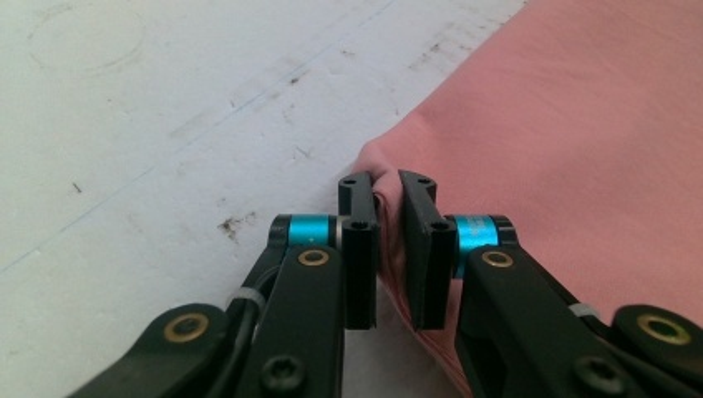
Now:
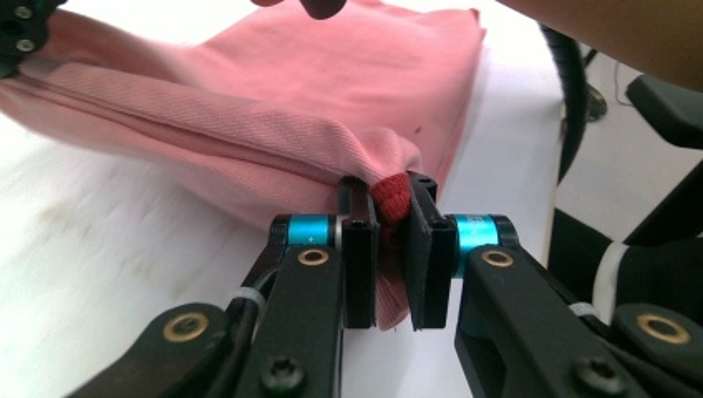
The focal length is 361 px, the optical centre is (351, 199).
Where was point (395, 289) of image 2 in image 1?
moved
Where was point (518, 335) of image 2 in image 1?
on the gripper
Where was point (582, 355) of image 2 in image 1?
on the gripper
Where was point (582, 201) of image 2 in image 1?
out of view
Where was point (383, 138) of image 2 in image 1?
moved
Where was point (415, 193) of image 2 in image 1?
on the gripper
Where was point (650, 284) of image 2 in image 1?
out of view
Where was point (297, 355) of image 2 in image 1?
on the gripper
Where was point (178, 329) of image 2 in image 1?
on the gripper
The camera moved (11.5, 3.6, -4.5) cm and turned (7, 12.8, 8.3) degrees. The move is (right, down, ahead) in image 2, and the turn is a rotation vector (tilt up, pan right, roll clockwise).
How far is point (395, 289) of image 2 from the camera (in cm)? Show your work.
Same point in image 1: it moved, so can't triangulate
Estimated depth ≈ 10.4 cm
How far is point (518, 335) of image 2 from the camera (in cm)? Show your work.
Same point in image 1: it moves with the camera, so can't triangulate
Estimated depth ≈ 5.4 cm
